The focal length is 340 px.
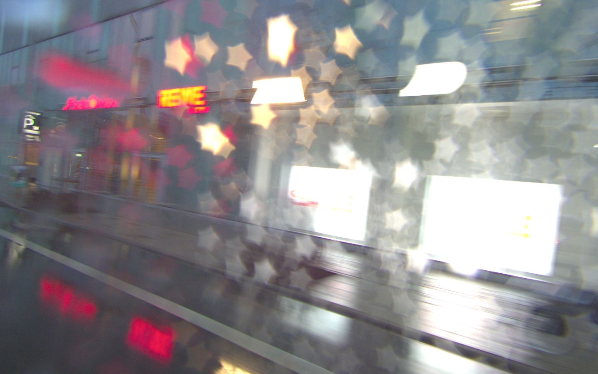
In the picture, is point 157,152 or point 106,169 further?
point 106,169

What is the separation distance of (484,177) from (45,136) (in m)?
25.2

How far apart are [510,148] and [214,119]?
10.3 m

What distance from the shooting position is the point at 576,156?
731cm

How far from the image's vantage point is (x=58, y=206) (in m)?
12.3

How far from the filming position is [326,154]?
1070 centimetres

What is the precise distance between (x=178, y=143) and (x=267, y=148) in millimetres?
4628

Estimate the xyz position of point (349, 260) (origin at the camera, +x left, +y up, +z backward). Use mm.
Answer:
(-1284, -1790, -8610)

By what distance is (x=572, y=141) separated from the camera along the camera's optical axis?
7.33 meters

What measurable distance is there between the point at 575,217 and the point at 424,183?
3.39 m

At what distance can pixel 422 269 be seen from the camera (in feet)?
27.7

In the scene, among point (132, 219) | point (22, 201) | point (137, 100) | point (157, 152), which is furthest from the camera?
point (137, 100)

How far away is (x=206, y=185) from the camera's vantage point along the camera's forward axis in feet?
45.2

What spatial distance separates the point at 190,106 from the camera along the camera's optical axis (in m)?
14.5

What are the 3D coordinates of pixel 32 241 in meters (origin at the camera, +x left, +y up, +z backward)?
(5.31, -1.06, -6.92)

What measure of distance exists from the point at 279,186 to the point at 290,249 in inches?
258

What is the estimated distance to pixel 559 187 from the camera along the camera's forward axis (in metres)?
7.39

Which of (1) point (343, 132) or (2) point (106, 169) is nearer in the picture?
(1) point (343, 132)

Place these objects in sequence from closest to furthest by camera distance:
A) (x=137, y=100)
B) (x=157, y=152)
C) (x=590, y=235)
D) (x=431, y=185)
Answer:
(x=590, y=235) → (x=431, y=185) → (x=157, y=152) → (x=137, y=100)

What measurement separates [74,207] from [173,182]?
3.93m

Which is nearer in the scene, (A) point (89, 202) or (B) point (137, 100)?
(A) point (89, 202)

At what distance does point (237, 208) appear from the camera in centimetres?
1856

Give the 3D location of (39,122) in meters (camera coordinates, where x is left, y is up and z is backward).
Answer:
(16.38, 3.91, -22.23)
